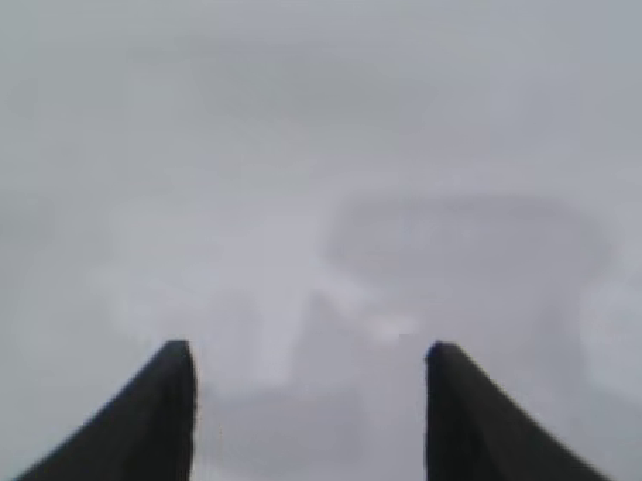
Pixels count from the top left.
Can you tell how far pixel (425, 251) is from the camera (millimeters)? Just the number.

223

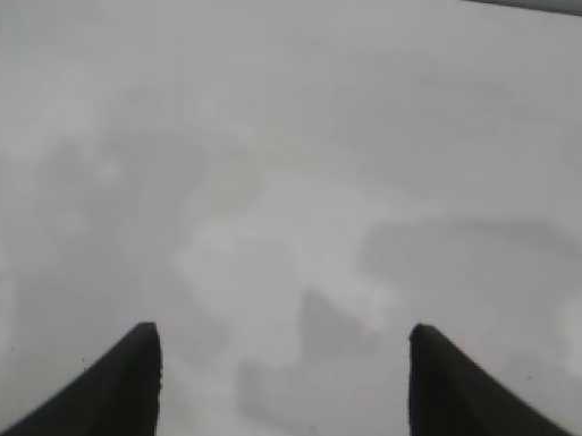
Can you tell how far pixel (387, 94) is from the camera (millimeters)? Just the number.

257

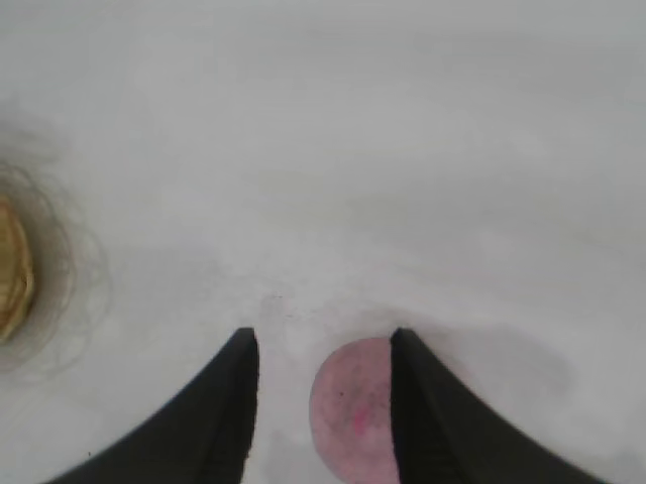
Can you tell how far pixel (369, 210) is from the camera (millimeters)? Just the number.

276

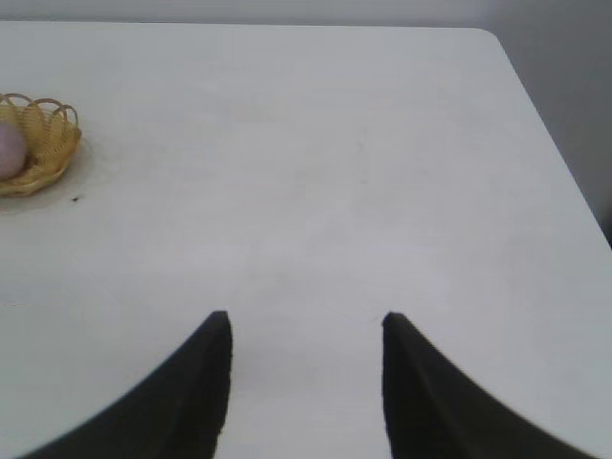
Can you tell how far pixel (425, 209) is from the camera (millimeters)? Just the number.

442

